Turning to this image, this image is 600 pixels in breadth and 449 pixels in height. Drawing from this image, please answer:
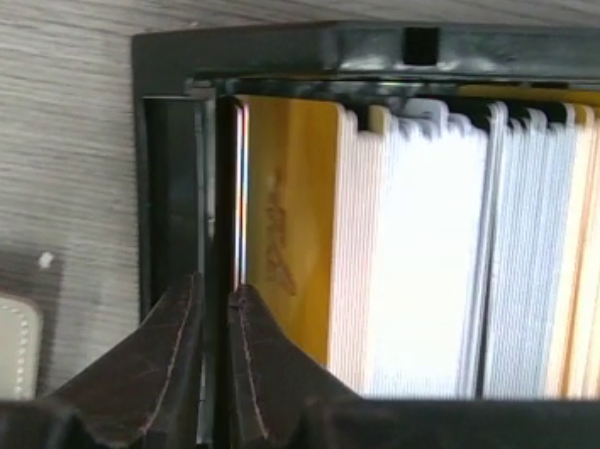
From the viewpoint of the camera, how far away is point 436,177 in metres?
0.156

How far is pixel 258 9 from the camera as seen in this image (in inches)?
7.52

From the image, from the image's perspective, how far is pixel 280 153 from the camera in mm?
166

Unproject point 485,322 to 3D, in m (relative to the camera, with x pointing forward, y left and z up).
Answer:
(0.166, -0.044, -0.024)

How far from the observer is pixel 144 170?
0.526 feet

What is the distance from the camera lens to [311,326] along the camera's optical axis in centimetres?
16.4

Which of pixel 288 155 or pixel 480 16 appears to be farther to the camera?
pixel 480 16

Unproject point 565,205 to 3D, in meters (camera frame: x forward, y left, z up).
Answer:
(0.162, -0.061, 0.004)

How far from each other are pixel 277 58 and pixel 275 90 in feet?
0.111

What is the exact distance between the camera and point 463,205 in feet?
0.519

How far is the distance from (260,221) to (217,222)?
0.087 feet

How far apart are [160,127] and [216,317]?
4.7 centimetres

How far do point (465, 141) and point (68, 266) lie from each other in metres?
0.121

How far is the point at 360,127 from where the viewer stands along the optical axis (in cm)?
15.5

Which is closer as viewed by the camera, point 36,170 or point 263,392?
point 263,392

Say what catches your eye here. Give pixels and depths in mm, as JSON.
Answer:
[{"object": "tray", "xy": [273, 44], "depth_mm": 127}, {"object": "credit cards", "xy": [494, 251], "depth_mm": 162}]

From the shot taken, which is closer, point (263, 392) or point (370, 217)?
point (263, 392)

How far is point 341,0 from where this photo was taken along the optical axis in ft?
0.639
